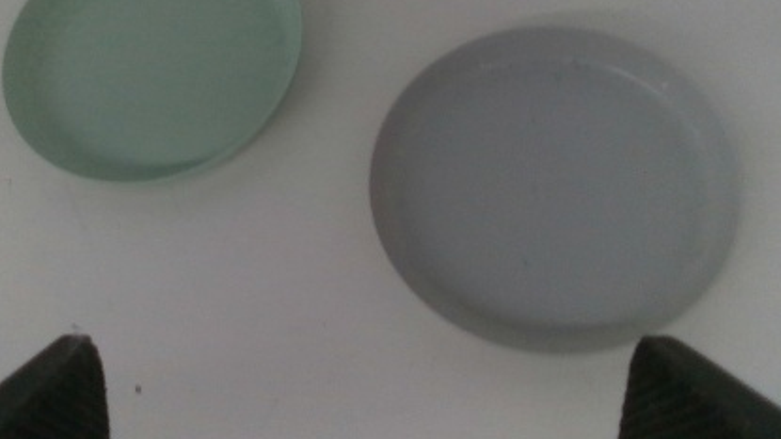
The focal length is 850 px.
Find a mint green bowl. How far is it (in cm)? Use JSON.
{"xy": [153, 51], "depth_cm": 54.7}
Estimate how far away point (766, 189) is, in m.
0.441
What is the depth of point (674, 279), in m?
0.427
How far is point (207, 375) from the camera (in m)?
0.446
